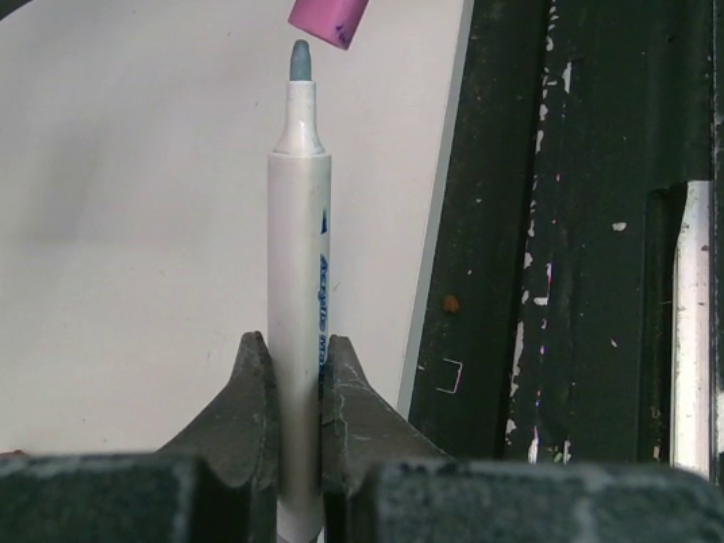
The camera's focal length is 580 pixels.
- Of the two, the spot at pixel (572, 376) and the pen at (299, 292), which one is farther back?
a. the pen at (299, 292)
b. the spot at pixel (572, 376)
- b.
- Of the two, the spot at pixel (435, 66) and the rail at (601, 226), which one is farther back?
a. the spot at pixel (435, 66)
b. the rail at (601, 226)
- a.
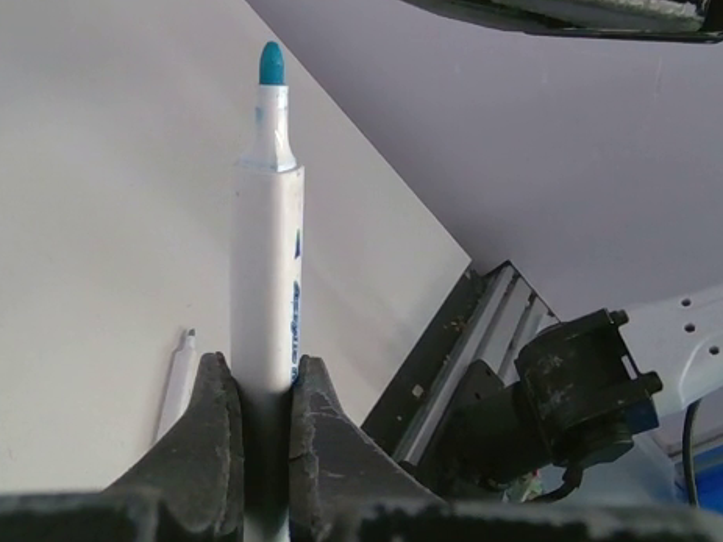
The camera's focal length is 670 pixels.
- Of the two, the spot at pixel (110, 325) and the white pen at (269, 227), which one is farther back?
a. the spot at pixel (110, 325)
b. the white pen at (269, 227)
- a.
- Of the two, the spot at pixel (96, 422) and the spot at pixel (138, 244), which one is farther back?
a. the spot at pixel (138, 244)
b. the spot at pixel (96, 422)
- a.
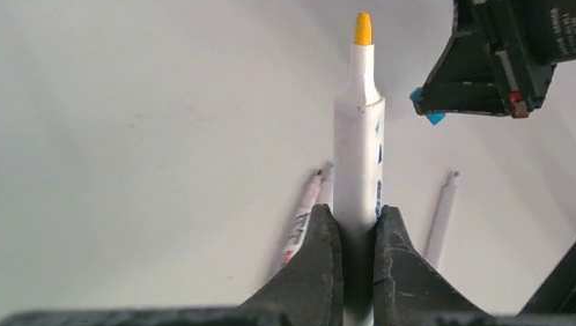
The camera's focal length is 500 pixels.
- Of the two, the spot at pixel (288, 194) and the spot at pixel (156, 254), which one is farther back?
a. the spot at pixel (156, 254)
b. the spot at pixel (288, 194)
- b.
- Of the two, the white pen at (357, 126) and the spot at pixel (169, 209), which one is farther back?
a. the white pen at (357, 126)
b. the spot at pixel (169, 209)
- b.
